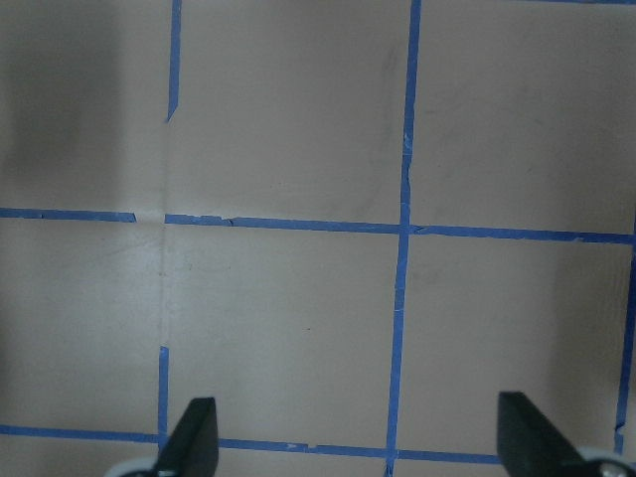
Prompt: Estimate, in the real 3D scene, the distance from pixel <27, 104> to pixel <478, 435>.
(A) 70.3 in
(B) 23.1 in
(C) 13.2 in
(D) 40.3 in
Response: B

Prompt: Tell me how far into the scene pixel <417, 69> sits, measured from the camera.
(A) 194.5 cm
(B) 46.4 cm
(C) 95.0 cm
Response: B

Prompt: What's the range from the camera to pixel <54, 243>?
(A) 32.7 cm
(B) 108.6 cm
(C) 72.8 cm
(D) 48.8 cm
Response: D

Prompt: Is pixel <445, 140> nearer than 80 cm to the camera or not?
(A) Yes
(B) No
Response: A

